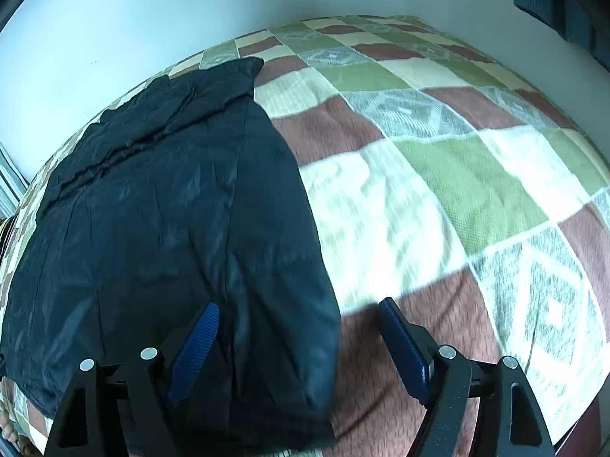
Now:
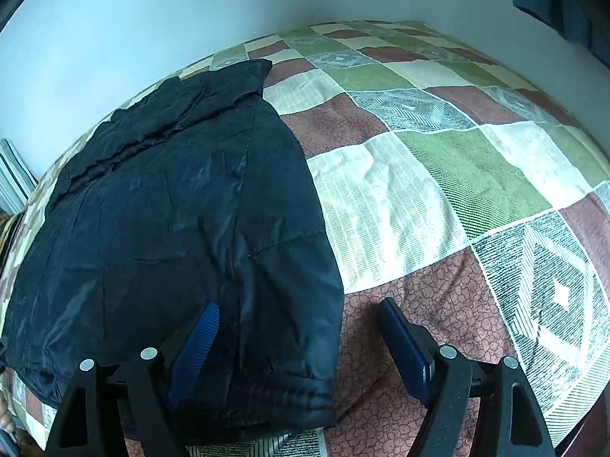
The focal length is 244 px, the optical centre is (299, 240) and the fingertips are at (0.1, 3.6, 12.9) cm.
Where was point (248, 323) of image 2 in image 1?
[245, 348]
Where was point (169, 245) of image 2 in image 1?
[161, 262]
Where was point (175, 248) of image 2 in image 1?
[167, 265]
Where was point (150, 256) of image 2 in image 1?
[142, 273]
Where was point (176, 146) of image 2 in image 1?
[165, 152]
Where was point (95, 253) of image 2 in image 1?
[88, 268]
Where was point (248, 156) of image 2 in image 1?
[239, 166]
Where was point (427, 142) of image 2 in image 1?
[425, 150]
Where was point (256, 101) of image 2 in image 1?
[246, 103]
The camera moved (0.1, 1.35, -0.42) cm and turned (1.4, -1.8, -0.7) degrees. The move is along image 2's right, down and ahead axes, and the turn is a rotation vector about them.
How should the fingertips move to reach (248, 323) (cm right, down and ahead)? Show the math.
In image 1: (245, 348)
Lens distortion: too large to triangulate
Estimated depth ≈ 10.1 cm
Right of the camera ≈ -2.2 cm
Down from the camera ≈ 3.7 cm
Offset = (right, down, depth) − fingertips = (-2.2, 3.7, 10.1) − (0.1, 3.6, 12.9) = (-2.3, 0.1, -2.8) cm
Is that point where the fingertips would close? maybe
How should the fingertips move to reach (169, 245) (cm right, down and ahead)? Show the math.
In image 1: (161, 262)
Lens distortion: too large to triangulate
Estimated depth ≈ 14.5 cm
Right of the camera ≈ -8.6 cm
Down from the camera ≈ 0.4 cm
Offset = (right, down, depth) − fingertips = (-8.6, 0.4, 14.5) − (0.1, 3.6, 12.9) = (-8.7, -3.2, 1.6) cm
Is that point where the fingertips would close? no
